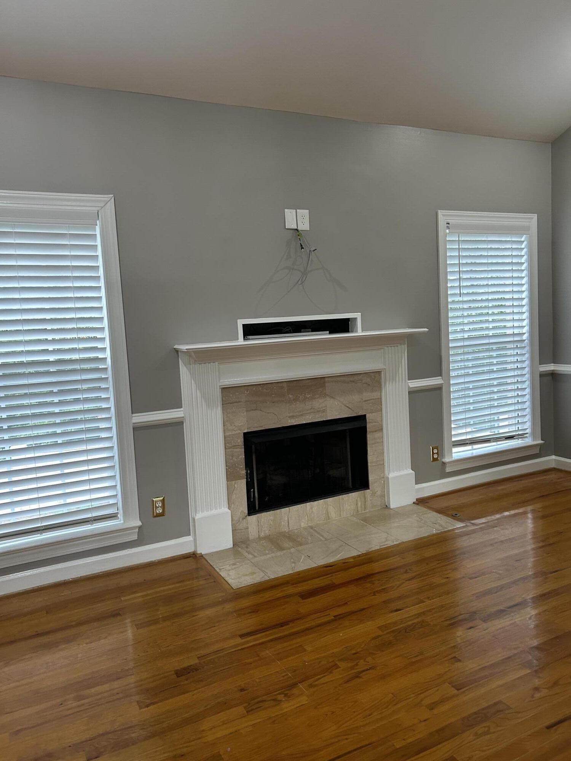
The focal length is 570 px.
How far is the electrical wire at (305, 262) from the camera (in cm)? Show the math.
Endpoints: (301, 231), (301, 286)
Actual span ≈ 36.5 cm
Span in pixels = 286 − 231 = 55 px
Distance from the camera = focal length × actual span / span in pixels = 570 × 36.5 / 55 = 378.3 cm
